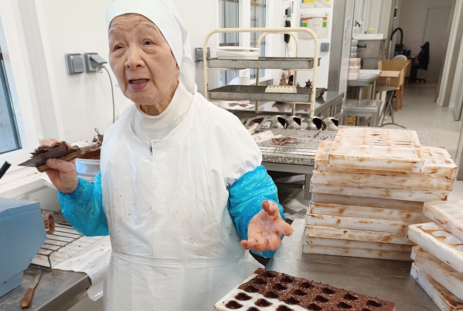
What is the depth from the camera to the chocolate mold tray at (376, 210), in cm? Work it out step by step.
Edge pixels: (308, 207), (427, 217)
Physical size parallel to the image plane: about 35.7 cm
Size in the image = sqrt((427 - 308)^2 + (217 - 207)^2) = 119 px
Focal length: about 340 px
Depth = focal length * physical size / size in the image = 340 * 35.7 / 119 = 102.0 cm
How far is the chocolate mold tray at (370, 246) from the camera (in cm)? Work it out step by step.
Edge pixels: (302, 244), (409, 254)
Physical size parallel to the image plane: about 33.1 cm
Size in the image = sqrt((409 - 302)^2 + (254 - 244)^2) = 107 px
Depth = focal length * physical size / size in the image = 340 * 33.1 / 107 = 105.2 cm
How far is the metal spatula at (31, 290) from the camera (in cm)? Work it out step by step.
Edge pixels: (39, 269), (23, 308)
Physical size parallel to the image plane: about 15.6 cm
Size in the image = sqrt((39 - 23)^2 + (308 - 269)^2) = 42 px
Depth = focal length * physical size / size in the image = 340 * 15.6 / 42 = 126.3 cm
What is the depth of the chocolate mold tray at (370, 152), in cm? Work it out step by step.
Edge pixels: (328, 153), (424, 159)
Physical size parallel to the image plane: about 28.0 cm
Size in the image = sqrt((424 - 328)^2 + (159 - 153)^2) = 96 px
Depth = focal length * physical size / size in the image = 340 * 28.0 / 96 = 99.2 cm
